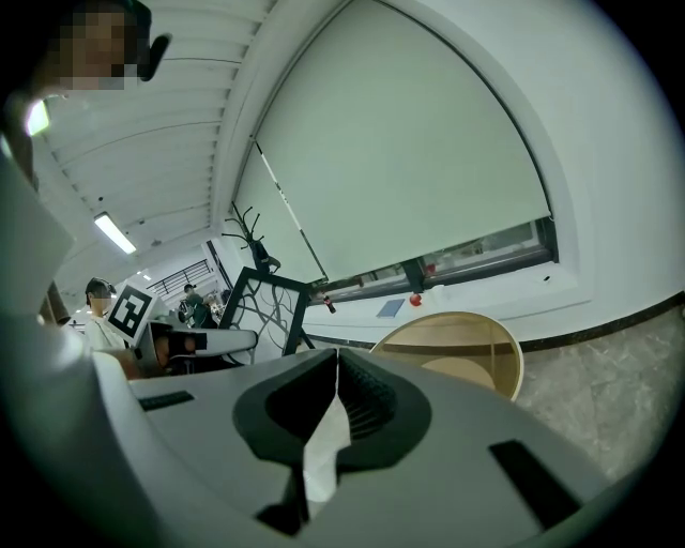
Depth estimate for the point at x=277, y=241, please.
1.95 m.
I'd like the distance from the camera to the point at x=476, y=287.
0.79 m.
Depth reading at the point at x=258, y=147?
1.42 m.
I wonder if the point at x=465, y=157 is further away from the camera than the point at x=331, y=177.
No.
